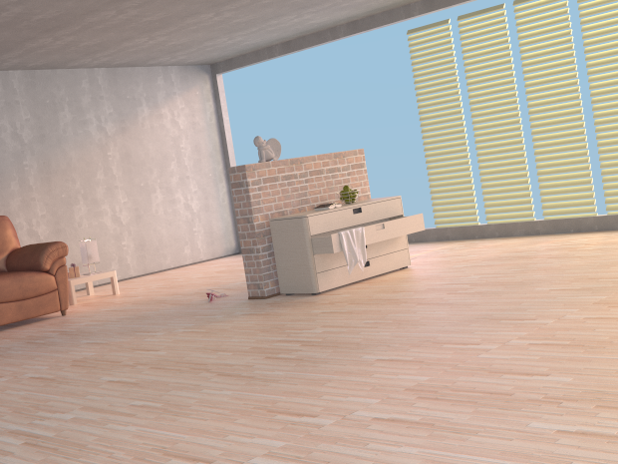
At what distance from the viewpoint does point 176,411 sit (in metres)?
3.84

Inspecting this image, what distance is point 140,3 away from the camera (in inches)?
279

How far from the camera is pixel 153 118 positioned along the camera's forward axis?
10.7 metres

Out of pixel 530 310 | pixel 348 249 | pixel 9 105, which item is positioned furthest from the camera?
pixel 9 105

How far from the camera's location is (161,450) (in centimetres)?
330

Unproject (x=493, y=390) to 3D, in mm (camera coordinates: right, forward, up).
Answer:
(709, 3403, -607)

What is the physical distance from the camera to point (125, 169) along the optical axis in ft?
34.0

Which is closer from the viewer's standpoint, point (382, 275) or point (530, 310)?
point (530, 310)

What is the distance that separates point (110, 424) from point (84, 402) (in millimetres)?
547

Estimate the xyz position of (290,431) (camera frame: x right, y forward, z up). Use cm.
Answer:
(-7, 328, -73)

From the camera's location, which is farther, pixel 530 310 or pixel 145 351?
pixel 145 351

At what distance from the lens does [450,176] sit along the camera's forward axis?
9.06 meters

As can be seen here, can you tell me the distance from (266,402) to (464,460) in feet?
4.06

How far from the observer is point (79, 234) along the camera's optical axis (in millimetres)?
9891

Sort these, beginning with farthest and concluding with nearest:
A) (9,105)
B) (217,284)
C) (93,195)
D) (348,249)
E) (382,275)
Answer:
1. (93,195)
2. (9,105)
3. (217,284)
4. (382,275)
5. (348,249)

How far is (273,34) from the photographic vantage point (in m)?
9.66

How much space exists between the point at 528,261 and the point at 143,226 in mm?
5248

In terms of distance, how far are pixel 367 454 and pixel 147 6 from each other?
5.27 m

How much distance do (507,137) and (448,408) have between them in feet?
18.5

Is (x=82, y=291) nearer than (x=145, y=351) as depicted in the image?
No

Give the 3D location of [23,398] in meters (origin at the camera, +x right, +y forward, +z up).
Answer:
(-1.47, 4.59, -0.86)

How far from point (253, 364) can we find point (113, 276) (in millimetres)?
4631

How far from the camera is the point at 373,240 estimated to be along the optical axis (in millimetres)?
6826
